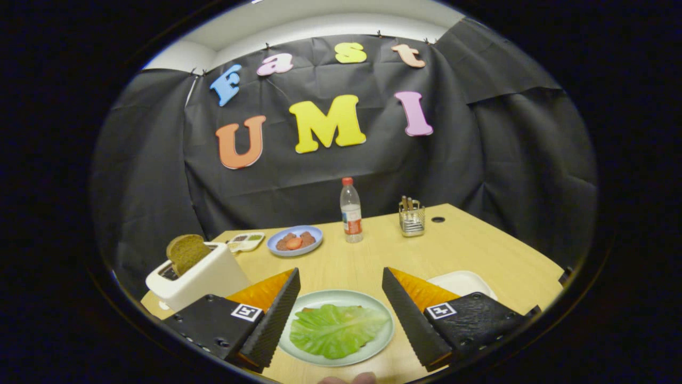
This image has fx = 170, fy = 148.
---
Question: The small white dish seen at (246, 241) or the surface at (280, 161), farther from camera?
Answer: surface at (280, 161)

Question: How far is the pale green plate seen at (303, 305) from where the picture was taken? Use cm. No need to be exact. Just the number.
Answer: 25

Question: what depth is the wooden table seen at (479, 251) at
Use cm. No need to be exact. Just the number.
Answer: 33

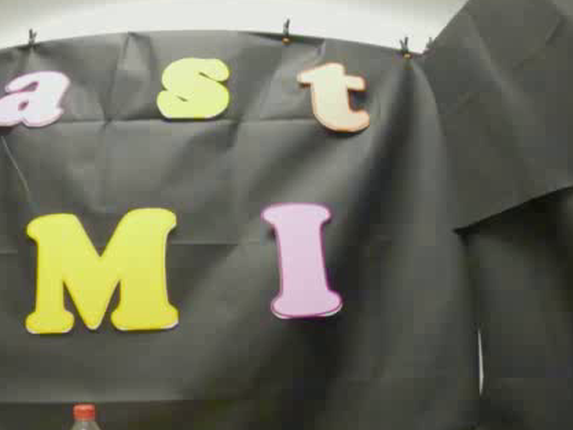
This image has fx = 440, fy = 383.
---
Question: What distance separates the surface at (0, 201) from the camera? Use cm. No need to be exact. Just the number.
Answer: 94

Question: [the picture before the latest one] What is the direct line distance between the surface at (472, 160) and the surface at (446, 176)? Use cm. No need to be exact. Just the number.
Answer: 21

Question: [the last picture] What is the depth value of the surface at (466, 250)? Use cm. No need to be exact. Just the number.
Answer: 105

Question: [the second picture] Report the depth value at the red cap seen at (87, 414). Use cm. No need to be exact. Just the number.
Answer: 53

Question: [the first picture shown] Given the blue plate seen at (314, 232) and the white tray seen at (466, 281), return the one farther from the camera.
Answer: blue plate

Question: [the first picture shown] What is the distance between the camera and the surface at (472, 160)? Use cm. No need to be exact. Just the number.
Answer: 78

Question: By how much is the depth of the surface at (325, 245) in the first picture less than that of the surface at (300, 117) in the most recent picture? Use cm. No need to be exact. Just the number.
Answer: 65

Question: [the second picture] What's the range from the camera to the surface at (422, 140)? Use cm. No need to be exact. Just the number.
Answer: 118

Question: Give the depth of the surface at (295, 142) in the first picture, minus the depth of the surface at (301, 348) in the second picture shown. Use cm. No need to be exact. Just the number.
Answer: -14

